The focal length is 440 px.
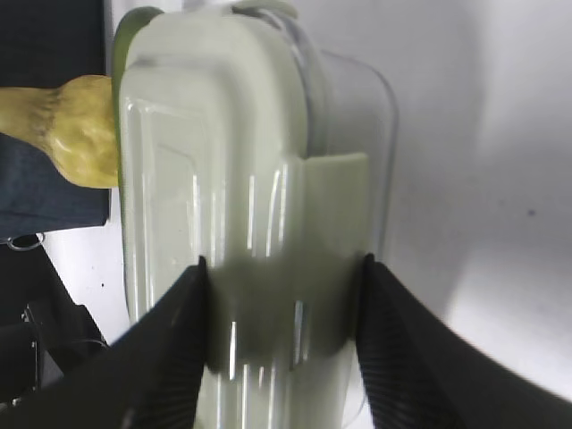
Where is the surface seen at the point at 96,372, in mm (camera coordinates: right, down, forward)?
(-31, 28, 70)

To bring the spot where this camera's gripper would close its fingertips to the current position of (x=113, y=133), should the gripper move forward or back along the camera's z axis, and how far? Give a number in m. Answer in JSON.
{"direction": "forward", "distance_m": 0.136}

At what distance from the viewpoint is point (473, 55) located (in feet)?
0.405

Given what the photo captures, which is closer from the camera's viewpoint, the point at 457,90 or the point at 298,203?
the point at 298,203

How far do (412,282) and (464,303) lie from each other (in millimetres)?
19

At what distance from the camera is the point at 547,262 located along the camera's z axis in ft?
0.376

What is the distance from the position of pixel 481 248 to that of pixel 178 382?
92 millimetres

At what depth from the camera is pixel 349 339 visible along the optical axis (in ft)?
0.381

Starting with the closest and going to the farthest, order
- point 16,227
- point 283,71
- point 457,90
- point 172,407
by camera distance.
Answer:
point 172,407 < point 283,71 < point 457,90 < point 16,227

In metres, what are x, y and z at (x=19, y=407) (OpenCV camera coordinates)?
(-0.037, 0.029, 0.060)

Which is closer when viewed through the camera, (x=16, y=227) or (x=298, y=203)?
(x=298, y=203)

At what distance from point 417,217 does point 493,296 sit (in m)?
0.032

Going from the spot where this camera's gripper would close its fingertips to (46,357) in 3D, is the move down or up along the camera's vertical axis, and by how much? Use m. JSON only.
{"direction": "down", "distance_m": 0.190}

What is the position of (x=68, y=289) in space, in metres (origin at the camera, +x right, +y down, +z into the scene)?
(-0.284, 0.118, 0.572)

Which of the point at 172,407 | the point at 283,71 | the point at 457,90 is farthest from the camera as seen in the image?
the point at 457,90

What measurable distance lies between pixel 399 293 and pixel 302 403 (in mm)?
39

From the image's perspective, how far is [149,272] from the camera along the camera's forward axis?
0.151 meters

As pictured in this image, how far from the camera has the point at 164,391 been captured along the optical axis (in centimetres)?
7.2

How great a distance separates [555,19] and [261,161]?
3.11 inches

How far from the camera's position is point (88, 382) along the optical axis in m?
0.067

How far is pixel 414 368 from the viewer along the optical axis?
0.073 metres

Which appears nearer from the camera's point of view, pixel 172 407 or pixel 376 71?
pixel 172 407

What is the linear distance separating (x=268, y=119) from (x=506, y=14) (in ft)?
0.232

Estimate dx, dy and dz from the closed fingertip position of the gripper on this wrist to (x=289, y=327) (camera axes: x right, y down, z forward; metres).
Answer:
(0.001, 0.005, -0.018)

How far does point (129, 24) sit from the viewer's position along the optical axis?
207 millimetres

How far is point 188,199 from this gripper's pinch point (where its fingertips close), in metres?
0.037

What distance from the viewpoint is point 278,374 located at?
0.107m
